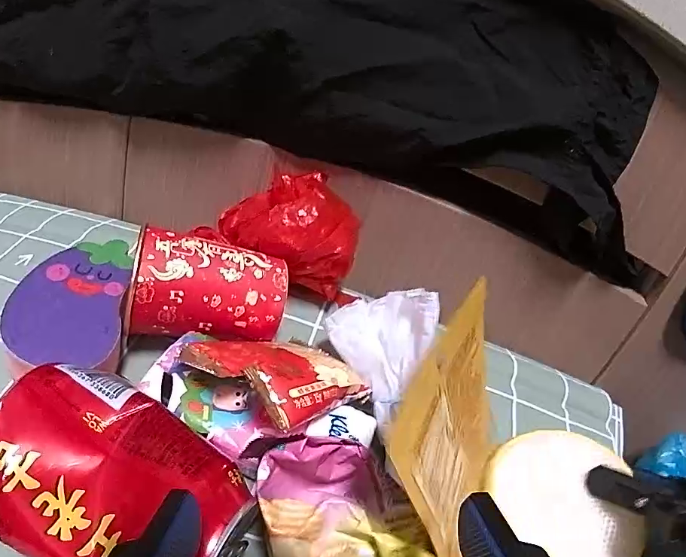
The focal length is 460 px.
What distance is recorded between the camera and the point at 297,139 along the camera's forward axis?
0.311 meters

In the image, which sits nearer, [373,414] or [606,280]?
[373,414]

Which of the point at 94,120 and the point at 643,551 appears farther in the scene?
the point at 94,120

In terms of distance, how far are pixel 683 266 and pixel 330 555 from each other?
33.5 centimetres

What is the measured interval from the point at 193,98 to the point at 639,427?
0.478 metres

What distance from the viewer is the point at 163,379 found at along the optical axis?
201 millimetres

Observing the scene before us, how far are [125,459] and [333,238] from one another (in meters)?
0.172

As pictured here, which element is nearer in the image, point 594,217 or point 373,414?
point 373,414

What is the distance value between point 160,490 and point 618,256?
326 mm

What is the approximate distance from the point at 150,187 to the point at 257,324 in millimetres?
184

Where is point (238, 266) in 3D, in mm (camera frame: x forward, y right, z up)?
(239, -54, 7)

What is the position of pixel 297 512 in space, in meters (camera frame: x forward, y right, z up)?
(0.146, -0.016, -0.081)

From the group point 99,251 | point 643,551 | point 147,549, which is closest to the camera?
point 147,549

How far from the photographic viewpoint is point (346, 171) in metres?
0.323

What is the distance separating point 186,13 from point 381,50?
0.421 feet

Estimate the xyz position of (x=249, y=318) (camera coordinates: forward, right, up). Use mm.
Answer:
(238, -49, -20)

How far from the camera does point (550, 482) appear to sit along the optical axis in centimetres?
20.6

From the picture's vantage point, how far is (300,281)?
0.944 ft

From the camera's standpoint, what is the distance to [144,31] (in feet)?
0.880

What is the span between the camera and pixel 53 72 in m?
0.290

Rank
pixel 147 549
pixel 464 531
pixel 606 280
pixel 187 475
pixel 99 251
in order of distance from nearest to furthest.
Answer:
1. pixel 147 549
2. pixel 464 531
3. pixel 187 475
4. pixel 99 251
5. pixel 606 280

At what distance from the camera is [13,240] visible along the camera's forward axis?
29.4 centimetres

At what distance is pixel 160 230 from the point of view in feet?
0.754
